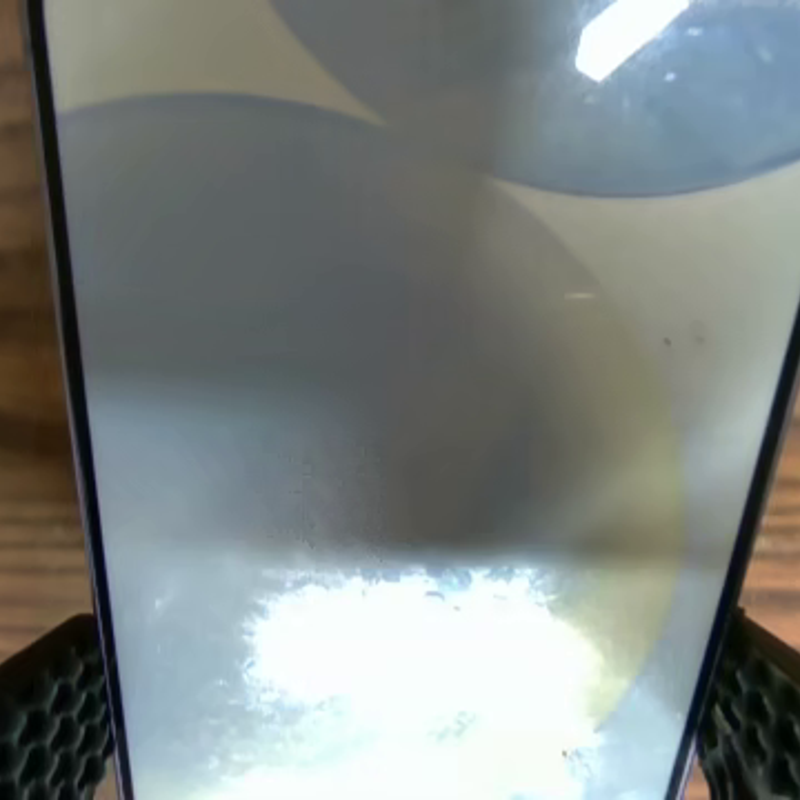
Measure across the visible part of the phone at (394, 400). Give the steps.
Actual size ≈ 7.5 cm
Edges: (70, 400), (790, 400)
Size in pixels = 790 − 70 = 720 px
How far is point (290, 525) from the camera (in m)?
0.079
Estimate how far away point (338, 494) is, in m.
0.078
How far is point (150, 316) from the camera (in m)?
0.071
